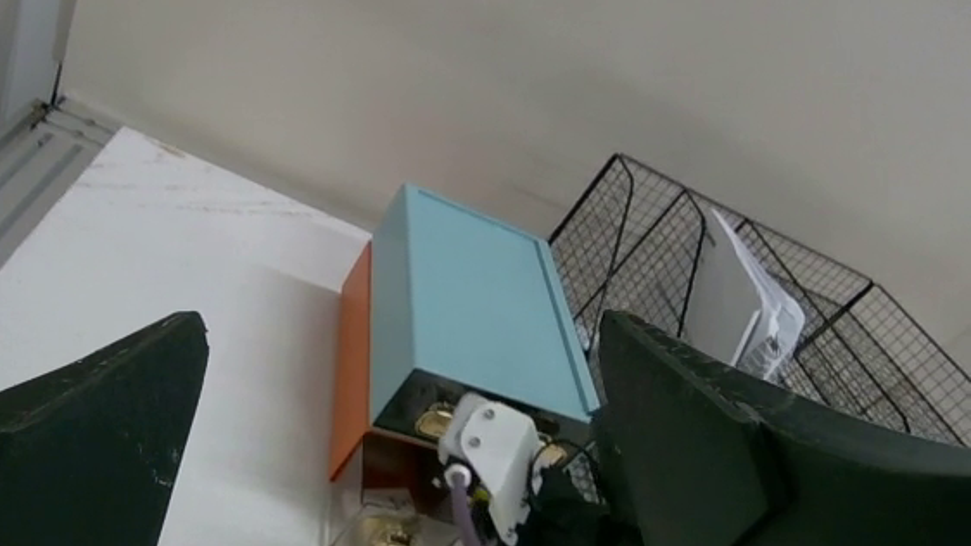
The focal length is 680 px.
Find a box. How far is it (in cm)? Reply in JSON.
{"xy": [470, 306], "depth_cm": 53.0}
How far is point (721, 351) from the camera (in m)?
0.56
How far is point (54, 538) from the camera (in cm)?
9.1
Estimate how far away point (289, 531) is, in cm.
47.8
